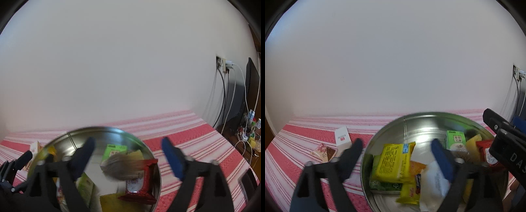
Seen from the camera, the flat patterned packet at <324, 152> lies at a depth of 171mm.
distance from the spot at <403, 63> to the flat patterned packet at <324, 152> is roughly 322mm
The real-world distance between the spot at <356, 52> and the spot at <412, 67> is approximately 182mm.
